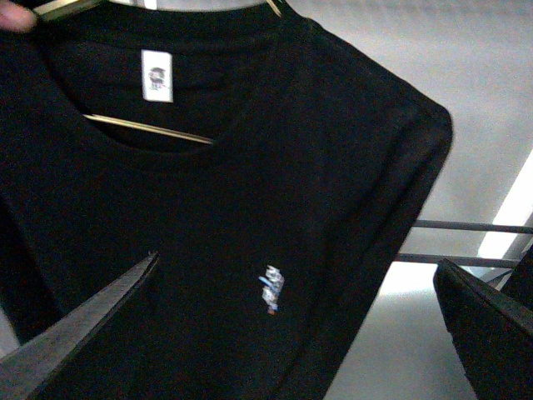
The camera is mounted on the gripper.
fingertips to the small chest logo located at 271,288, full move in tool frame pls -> Left: 6 mm / down: 136 mm / forward: 130 mm
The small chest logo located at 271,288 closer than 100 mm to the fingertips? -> No
